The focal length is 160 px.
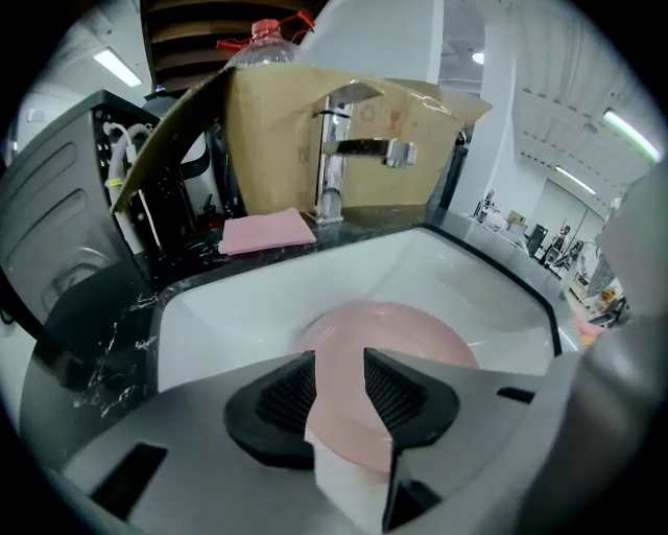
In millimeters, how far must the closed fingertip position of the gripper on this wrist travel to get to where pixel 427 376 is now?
61

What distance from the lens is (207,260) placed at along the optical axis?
13.8 cm

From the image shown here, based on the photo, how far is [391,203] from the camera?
38.6 cm

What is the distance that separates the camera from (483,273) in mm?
215

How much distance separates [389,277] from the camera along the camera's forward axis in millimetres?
292

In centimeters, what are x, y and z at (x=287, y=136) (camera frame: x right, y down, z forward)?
(-6.8, -18.7, 17.6)

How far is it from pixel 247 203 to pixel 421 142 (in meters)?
0.402

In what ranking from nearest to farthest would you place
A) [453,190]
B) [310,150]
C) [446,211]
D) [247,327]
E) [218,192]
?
[247,327]
[310,150]
[446,211]
[218,192]
[453,190]

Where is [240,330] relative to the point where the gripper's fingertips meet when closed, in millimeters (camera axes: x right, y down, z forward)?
(-126, 21, 60)

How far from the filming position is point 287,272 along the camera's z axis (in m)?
0.182

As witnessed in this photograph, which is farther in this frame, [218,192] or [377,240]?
[218,192]

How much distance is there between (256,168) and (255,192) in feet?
0.153

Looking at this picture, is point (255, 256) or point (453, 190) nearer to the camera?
point (255, 256)

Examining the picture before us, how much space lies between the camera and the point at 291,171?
21.8cm

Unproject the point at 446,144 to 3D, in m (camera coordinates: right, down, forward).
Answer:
(0.302, -0.345, 0.314)

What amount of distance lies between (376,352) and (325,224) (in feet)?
0.618

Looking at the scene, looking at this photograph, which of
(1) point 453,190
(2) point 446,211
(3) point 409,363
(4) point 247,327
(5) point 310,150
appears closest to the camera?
(3) point 409,363

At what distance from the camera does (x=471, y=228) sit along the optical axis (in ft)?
1.192

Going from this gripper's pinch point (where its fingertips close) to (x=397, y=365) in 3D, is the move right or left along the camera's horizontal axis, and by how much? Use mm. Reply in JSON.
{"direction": "right", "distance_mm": 27}

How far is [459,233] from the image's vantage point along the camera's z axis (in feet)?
0.997

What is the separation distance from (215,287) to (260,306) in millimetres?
58

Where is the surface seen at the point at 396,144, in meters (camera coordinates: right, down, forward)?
(0.048, -0.102, 0.104)

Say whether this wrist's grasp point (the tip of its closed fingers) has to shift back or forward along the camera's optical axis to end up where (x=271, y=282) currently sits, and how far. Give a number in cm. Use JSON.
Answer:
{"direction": "forward", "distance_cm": 6.5}

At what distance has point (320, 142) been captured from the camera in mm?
171

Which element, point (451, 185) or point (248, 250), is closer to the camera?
point (248, 250)

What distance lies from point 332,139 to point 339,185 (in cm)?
6.3

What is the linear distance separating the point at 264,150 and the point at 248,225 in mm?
109
